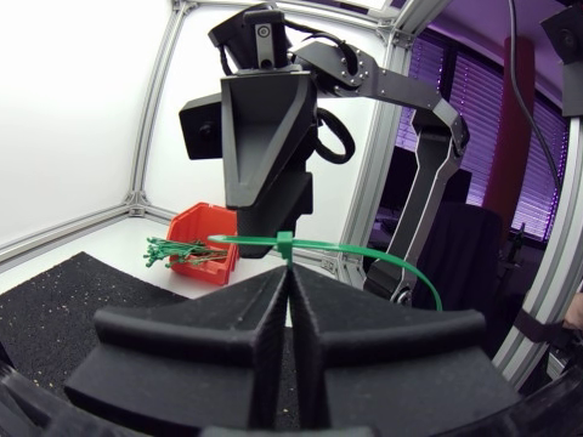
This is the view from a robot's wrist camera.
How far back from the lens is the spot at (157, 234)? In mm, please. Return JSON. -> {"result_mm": 734}
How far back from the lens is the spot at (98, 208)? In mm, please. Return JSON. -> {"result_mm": 678}
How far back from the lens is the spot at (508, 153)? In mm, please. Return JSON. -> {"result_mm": 1769}
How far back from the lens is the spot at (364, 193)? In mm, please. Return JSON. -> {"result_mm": 785}
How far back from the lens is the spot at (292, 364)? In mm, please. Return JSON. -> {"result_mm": 378}
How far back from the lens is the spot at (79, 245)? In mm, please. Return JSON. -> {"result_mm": 523}
